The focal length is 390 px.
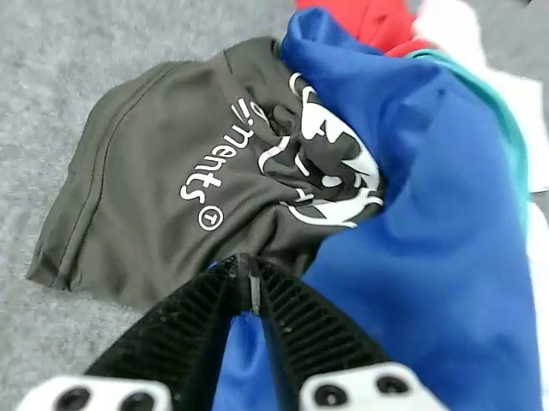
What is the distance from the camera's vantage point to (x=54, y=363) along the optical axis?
0.664ft

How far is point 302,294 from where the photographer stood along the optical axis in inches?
4.18

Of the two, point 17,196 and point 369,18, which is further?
point 369,18

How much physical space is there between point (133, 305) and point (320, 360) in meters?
0.15

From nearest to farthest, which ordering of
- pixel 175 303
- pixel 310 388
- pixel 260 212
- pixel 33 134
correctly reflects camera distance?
1. pixel 310 388
2. pixel 175 303
3. pixel 260 212
4. pixel 33 134

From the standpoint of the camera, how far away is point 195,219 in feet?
0.64

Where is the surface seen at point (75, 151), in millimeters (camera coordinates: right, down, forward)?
(-112, -30, 233)

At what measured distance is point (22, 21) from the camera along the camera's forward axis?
0.836 feet

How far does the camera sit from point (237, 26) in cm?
28.4

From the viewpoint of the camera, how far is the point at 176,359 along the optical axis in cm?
8.5

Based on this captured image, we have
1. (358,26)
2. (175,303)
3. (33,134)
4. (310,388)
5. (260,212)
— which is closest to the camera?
(310,388)

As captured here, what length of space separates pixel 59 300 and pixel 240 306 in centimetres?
14.0

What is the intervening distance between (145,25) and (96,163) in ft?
0.38

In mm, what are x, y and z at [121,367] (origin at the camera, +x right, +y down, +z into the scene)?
(-30, 35, 82)

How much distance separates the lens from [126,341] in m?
0.09

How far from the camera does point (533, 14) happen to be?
1.130ft

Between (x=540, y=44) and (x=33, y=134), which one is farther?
(x=540, y=44)

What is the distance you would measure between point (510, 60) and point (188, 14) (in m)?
0.26

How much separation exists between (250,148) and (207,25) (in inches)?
4.88

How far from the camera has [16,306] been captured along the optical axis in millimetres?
207

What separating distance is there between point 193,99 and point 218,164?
41mm

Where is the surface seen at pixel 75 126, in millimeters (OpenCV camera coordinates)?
(-114, -45, 238)

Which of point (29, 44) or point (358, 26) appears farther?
point (358, 26)
